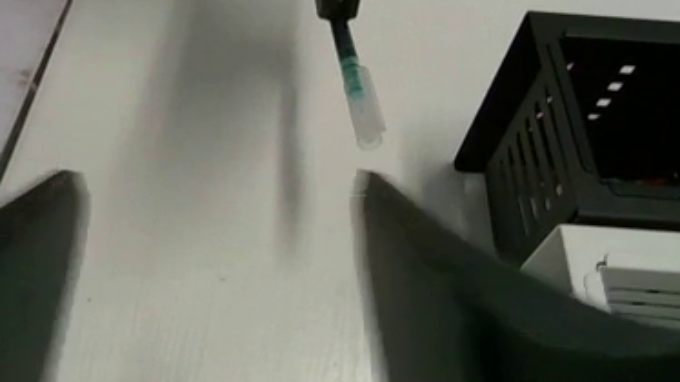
Operator: Still short of the black bin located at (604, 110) after the jaws advance 30cm straight ahead? Answer yes or no.
Robot: no
Operator: Does the black bin lie left or right of the jaws? Use a full sentence.
Robot: Aligning the TCP with the black bin requires a shift to the right.
